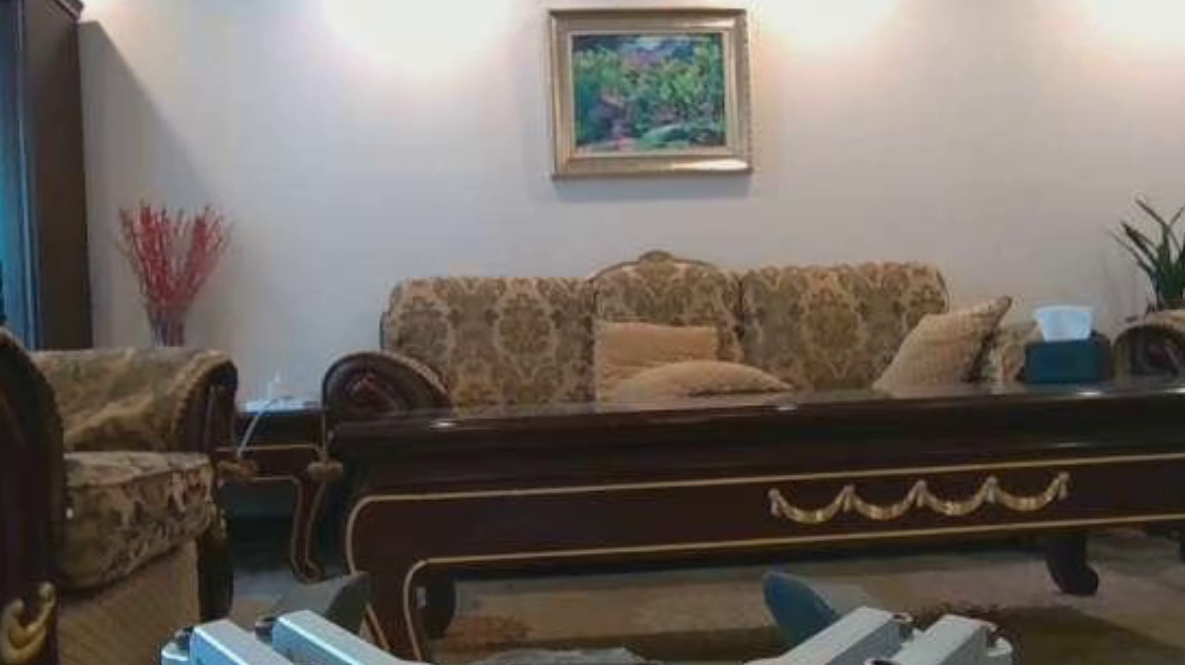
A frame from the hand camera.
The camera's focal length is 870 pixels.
width of the framed painting seen at [649, 90] in scene: 3 feet.
the framed painting seen at [649, 90] range from camera: 11 feet.
